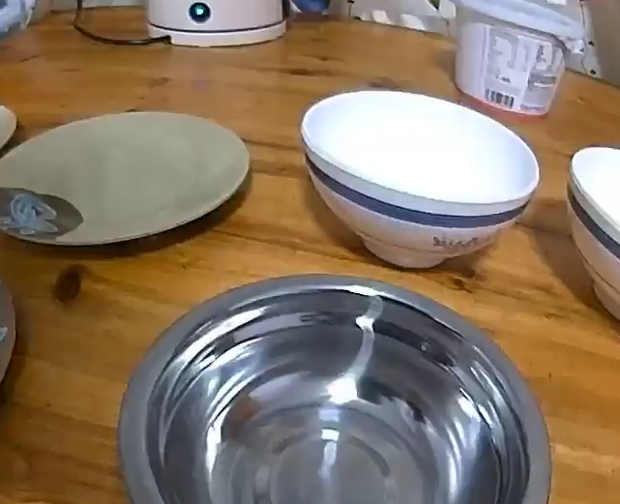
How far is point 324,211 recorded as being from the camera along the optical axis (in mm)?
326

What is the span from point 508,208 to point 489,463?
10.8cm

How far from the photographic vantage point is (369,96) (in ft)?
1.013

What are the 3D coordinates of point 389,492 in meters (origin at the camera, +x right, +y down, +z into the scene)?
(0.028, 0.077, 0.183)

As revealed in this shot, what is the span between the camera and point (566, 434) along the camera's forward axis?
0.719 feet

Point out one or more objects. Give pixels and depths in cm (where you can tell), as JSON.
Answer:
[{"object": "blue band", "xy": [419, 215]}, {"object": "steel bowl", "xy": [336, 448], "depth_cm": 19.7}]

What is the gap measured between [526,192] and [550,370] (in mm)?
77

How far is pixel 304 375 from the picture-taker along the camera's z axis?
0.211 metres

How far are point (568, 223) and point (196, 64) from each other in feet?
1.108

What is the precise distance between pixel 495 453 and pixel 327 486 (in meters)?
0.057

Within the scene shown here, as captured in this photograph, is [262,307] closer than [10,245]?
Yes

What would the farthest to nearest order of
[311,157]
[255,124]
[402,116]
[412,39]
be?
[412,39]
[255,124]
[402,116]
[311,157]

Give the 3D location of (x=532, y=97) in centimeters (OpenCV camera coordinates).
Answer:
(18.9, -13.7, 46.9)

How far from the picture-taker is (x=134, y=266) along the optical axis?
0.277 metres

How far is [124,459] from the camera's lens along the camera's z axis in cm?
14.8

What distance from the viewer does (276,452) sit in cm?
19.1

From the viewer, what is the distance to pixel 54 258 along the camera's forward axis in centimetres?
27.9

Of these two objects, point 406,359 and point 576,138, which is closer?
point 406,359
